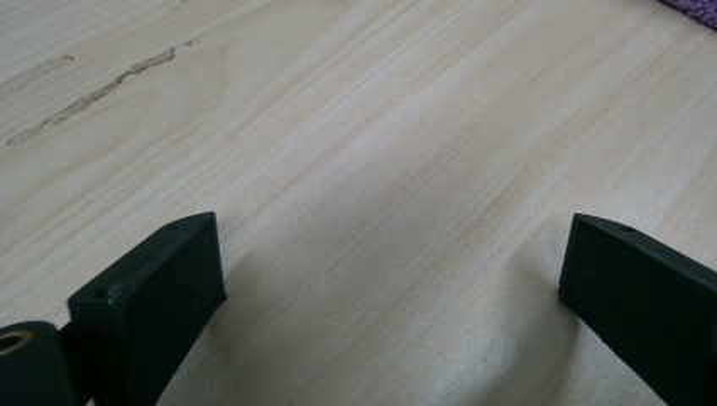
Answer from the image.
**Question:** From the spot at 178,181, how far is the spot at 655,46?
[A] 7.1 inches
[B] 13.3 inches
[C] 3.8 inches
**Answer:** A

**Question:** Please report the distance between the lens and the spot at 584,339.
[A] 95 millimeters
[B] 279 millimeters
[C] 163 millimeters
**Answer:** A

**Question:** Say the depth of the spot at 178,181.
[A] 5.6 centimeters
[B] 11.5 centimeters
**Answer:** B

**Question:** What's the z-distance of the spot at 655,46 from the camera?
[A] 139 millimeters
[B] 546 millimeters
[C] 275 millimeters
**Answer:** A

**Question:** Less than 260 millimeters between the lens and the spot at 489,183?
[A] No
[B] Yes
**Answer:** B

